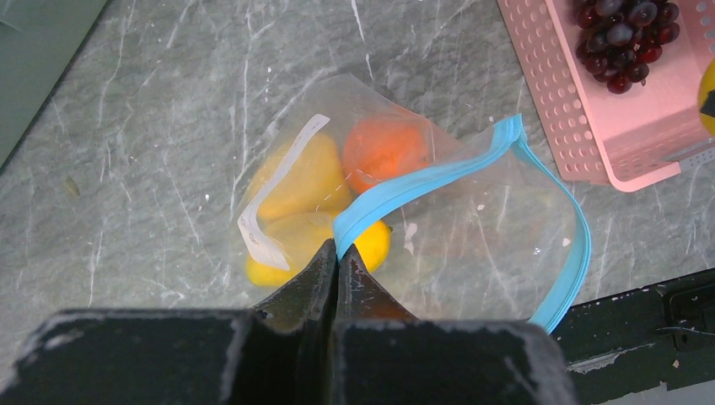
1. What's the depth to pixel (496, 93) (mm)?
388
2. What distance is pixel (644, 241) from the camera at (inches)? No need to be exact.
16
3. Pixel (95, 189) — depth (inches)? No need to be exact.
14
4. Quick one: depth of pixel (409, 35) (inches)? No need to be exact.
15
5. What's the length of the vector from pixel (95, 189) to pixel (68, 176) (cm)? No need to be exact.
3
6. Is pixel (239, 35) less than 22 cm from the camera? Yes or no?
no
